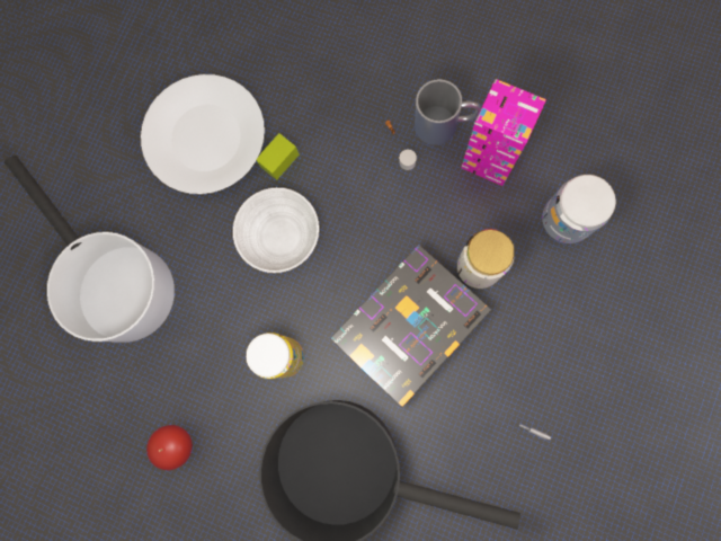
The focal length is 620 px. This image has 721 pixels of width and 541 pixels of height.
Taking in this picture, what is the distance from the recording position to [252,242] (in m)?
1.043

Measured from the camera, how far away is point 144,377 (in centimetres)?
103.2

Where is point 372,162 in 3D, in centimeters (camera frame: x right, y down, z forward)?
(2.0, -18.5, 106.8)

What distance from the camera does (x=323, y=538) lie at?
0.898 metres

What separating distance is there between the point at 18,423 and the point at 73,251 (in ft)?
1.003

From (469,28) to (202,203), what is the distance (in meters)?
0.560

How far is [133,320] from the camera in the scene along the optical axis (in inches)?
41.12

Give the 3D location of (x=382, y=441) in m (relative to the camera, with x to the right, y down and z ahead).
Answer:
(0.035, 0.271, 0.988)

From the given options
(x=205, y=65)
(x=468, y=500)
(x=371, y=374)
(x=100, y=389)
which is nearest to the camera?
(x=468, y=500)

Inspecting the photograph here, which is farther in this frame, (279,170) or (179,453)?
(279,170)

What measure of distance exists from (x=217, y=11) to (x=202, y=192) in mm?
348

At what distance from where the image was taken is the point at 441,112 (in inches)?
42.18

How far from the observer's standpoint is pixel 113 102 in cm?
111.6

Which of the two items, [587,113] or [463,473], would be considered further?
[587,113]

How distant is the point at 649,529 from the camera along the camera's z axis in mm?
948

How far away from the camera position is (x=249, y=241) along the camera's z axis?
103.9 centimetres

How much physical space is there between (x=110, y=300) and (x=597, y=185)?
804mm
